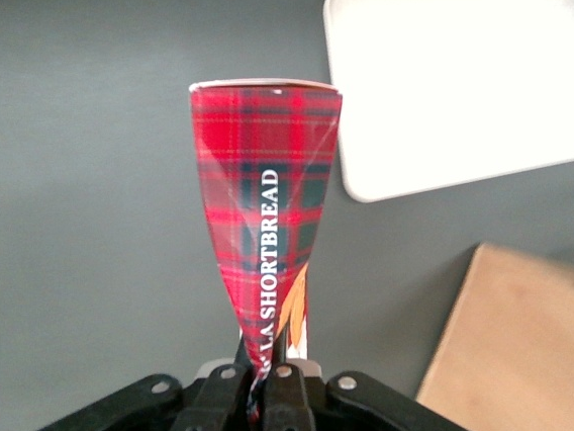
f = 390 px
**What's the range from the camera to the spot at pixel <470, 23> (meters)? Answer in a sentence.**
The spot at pixel <470, 23> lies at roughly 0.484 meters from the camera.

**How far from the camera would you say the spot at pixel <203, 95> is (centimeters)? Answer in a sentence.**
Relative to the camera, the spot at pixel <203, 95> sits at a depth of 10.8 centimeters.

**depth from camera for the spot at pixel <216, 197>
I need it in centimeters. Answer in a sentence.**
In camera coordinates, the spot at pixel <216, 197> has a depth of 11.6 centimeters.

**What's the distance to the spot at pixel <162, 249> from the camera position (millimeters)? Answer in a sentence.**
Measured from the camera, the spot at pixel <162, 249> is 500 millimeters away.

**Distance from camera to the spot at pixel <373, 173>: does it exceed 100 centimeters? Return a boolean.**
False

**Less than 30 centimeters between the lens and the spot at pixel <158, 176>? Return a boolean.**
False

